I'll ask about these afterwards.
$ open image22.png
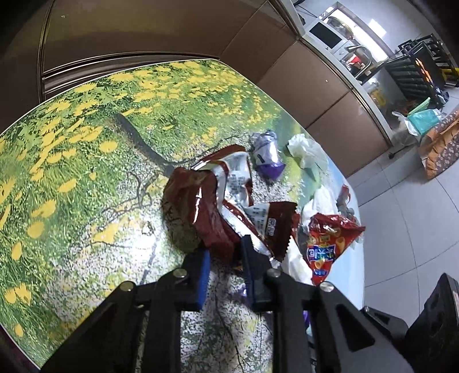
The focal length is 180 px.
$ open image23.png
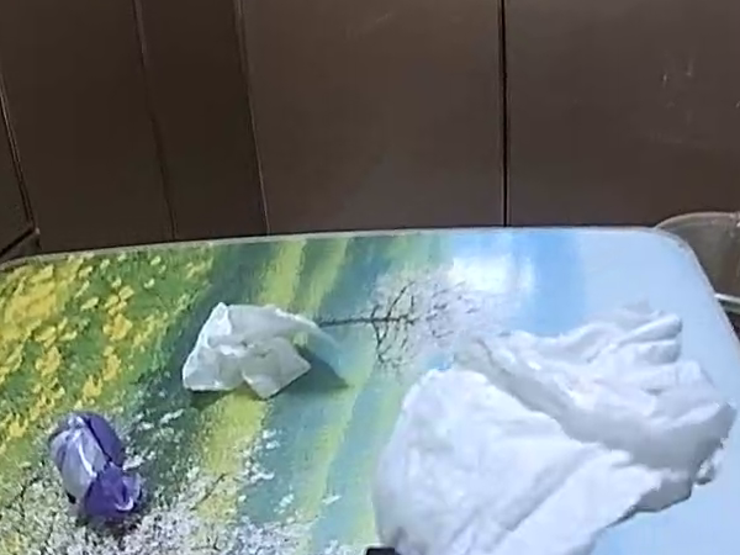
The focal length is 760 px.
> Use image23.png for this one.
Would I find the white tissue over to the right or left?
left
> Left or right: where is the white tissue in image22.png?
right
